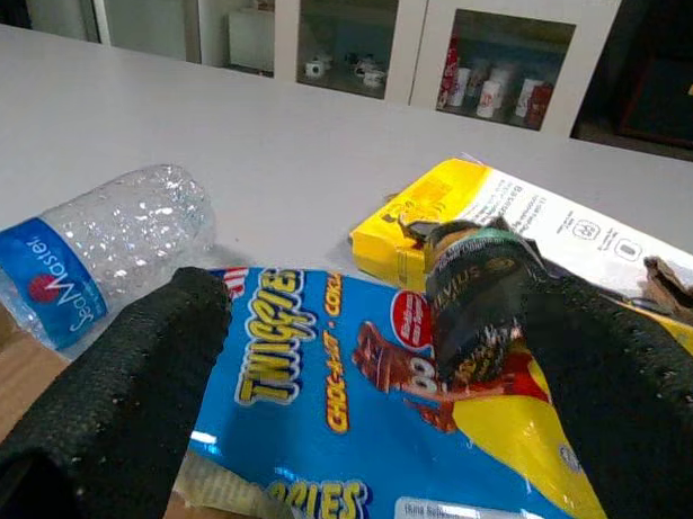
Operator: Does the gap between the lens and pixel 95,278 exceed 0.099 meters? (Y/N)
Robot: Y
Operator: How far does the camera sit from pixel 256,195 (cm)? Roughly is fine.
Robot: 33
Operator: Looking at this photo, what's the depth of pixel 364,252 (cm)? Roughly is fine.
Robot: 25
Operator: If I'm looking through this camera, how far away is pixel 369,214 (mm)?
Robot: 322
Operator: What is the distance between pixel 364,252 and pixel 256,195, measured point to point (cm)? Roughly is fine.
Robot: 12
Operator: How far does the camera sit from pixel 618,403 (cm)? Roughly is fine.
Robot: 7
